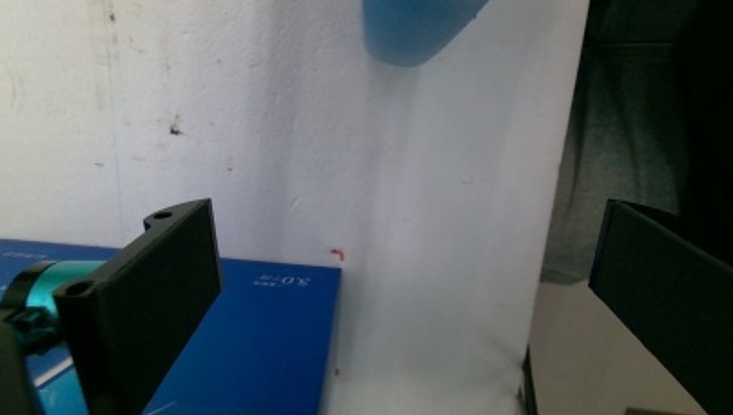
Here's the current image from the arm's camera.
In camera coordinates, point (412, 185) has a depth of 0.265 metres.
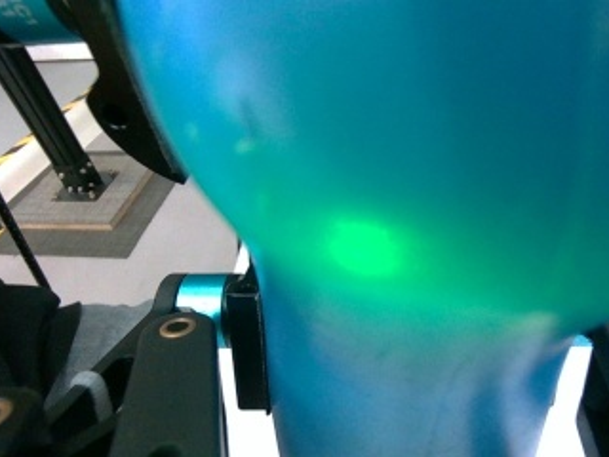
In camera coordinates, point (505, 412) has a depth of 0.066 metres.
